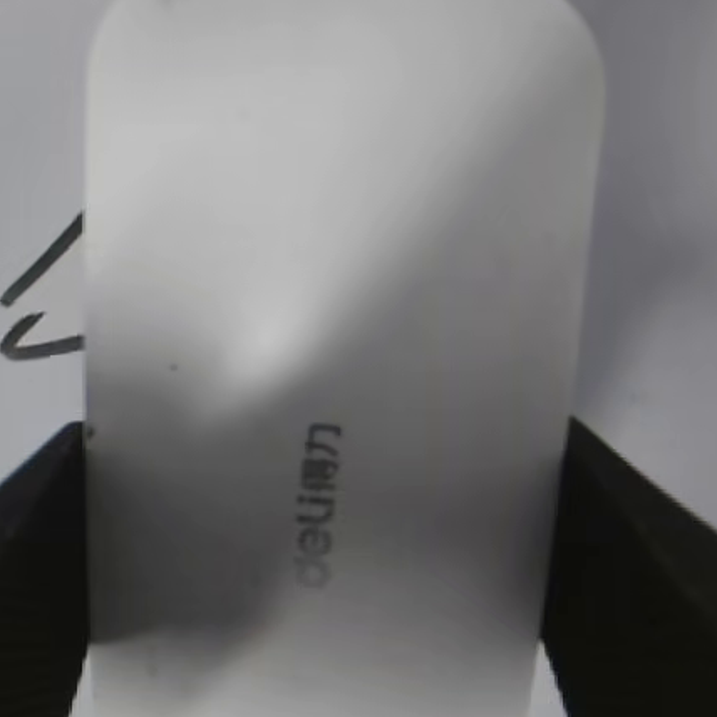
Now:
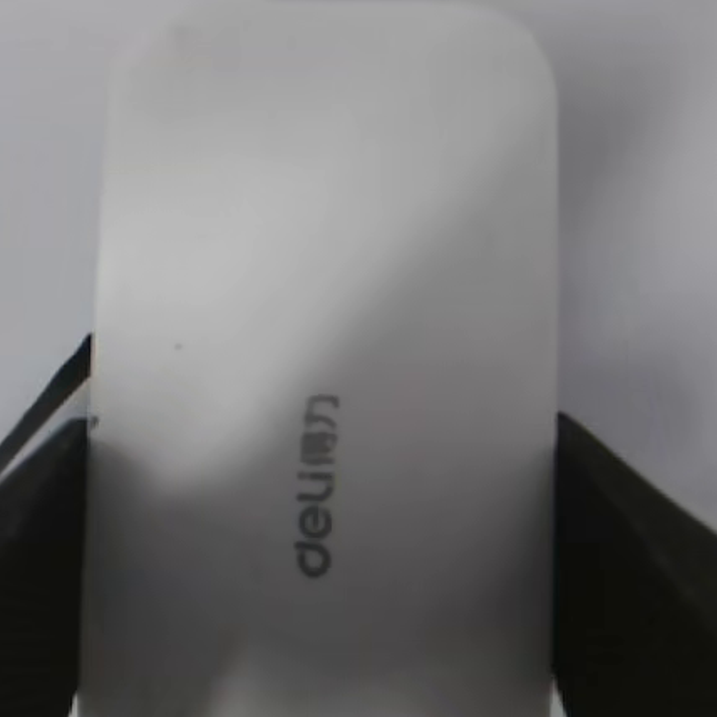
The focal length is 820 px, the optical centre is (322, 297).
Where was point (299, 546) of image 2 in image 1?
moved
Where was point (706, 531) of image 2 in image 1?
on the gripper
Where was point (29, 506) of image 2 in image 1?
on the gripper
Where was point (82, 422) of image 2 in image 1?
on the gripper
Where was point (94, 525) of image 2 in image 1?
on the gripper
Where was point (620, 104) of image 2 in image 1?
out of view
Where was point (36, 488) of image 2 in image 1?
on the gripper
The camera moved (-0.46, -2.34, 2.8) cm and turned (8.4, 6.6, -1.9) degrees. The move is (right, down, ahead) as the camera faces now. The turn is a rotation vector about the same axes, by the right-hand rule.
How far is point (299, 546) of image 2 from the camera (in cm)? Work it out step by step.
Same point in image 1: it moved, so can't triangulate
Estimated depth ≈ 9.8 cm
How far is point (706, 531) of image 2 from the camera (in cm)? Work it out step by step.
Same point in image 1: it moves with the camera, so can't triangulate
Estimated depth ≈ 8.7 cm
